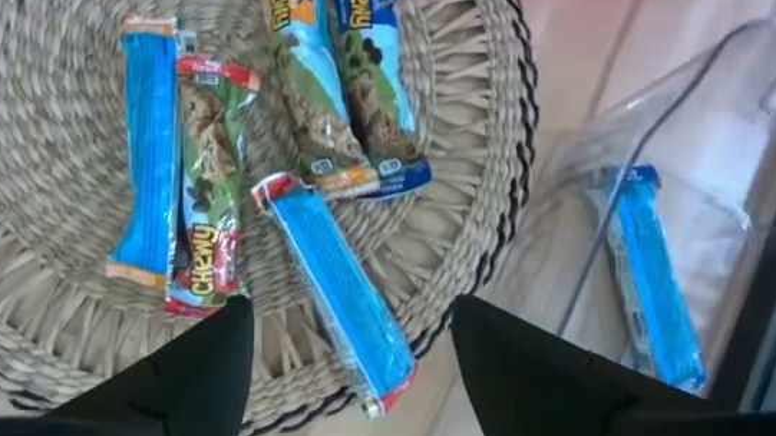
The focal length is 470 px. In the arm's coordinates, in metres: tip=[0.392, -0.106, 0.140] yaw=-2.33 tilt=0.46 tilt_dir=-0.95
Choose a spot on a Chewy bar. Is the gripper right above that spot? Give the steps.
Chewy bar: at (362, 324)
Going straight down, the gripper lands at: (317, 299)
Offset right in the picture ~ 0.022 m
Offset up in the picture ~ -0.012 m
Picture right, in the arm's axes = (cos(yaw), sin(yaw)) = (cos(-2.33), sin(-2.33)) = (-0.688, -0.725)
Picture up, in the arm's axes = (-sin(yaw), cos(yaw)) = (0.725, -0.688)
Move = offset right * picture right + offset up * picture up = 0.022 * (-0.688, -0.725) + (-0.012) * (0.725, -0.688) = (-0.024, -0.008) m
Target = tip + move = (0.392, -0.106) + (-0.024, -0.008) = (0.368, -0.114) m
Length of the move = sqrt((-0.024)**2 + (-0.008)**2) = 0.025 m
Lined up (within 0.02 m)? 0.025 >= 0.02, so no
